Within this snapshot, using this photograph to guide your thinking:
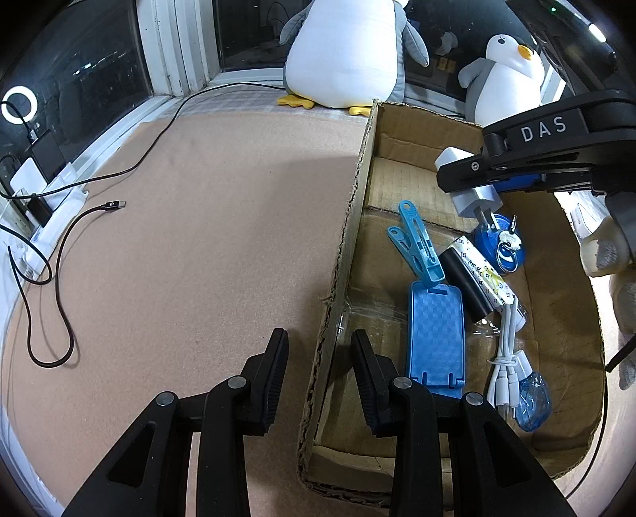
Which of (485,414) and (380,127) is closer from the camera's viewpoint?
(485,414)

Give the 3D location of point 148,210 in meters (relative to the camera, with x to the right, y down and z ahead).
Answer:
(-0.161, -0.057, 0.184)

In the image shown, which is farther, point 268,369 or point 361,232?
point 361,232

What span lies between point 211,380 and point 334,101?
0.341 m

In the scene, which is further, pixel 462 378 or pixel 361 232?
pixel 361 232

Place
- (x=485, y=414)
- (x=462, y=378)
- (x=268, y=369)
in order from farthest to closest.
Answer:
(x=462, y=378) > (x=268, y=369) > (x=485, y=414)

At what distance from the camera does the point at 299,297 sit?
0.148 m

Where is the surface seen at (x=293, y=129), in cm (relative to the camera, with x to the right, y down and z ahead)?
(-3.0, -16.7, 25.2)

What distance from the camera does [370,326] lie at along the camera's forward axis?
0.442ft

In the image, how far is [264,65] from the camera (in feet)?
1.172

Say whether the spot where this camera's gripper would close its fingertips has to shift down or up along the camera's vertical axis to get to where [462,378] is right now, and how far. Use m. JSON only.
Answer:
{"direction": "down", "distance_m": 0.025}

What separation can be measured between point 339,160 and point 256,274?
140mm

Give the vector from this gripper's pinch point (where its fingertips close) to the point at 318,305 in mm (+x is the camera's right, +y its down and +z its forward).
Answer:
(0, -14, 15)

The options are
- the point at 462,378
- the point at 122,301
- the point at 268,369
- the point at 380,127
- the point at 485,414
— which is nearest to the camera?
the point at 485,414

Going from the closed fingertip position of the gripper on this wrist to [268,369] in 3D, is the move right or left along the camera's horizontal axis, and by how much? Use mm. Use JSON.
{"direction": "left", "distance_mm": 19}

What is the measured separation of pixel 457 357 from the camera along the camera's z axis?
0.117 m

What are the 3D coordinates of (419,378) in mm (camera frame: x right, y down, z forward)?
(52, 56, 112)

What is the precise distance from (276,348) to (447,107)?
0.477 metres

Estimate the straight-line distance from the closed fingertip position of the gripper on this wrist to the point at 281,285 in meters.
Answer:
0.040

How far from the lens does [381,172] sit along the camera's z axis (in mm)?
203

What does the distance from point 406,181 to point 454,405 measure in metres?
0.186

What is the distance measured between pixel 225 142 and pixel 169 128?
0.473 feet

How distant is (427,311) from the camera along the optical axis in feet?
0.429

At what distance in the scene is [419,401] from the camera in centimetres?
6.7

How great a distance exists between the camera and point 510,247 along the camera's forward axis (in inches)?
5.75

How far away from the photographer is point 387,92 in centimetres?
26.3

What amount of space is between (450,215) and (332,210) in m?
0.099
